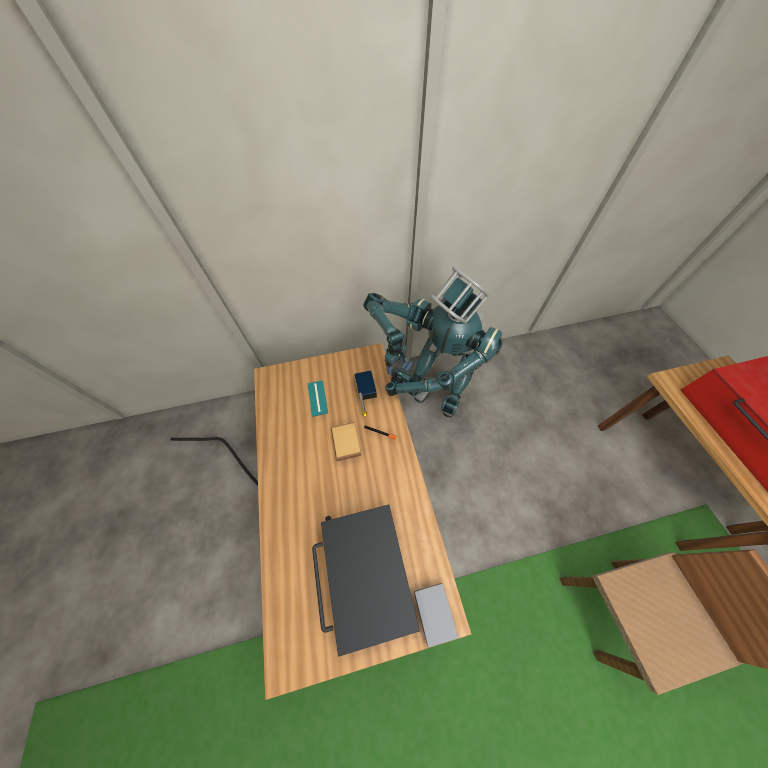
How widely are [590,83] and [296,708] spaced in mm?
3337

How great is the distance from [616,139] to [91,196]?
2470 mm

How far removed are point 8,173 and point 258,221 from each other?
2.841ft

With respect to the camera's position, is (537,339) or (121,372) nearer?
(121,372)

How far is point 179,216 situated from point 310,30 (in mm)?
888

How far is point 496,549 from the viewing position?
6.644 feet

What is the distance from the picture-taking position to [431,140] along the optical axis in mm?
1371

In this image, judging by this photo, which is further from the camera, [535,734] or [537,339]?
[537,339]

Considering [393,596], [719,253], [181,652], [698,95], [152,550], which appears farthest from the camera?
[719,253]

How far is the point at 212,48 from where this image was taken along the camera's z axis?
1.03 meters

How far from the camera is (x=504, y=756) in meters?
1.54

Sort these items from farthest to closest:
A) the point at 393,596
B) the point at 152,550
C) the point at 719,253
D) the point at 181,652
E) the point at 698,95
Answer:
the point at 719,253 > the point at 152,550 > the point at 181,652 > the point at 698,95 > the point at 393,596

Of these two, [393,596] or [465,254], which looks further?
[465,254]

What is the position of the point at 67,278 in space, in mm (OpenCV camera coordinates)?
(-1553, -518, 1529)

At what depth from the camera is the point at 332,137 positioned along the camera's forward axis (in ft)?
4.29

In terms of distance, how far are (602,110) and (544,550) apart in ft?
7.98

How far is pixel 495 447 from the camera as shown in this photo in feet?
7.81

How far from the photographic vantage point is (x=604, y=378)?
8.810 ft

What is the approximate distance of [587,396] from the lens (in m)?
2.60

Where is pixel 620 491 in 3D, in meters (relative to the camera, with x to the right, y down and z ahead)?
(1.670, 0.759, 2.201)

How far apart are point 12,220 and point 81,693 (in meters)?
2.38

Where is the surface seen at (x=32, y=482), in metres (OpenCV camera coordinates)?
(-2.586, 0.725, 2.293)

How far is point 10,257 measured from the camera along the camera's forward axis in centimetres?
139.5
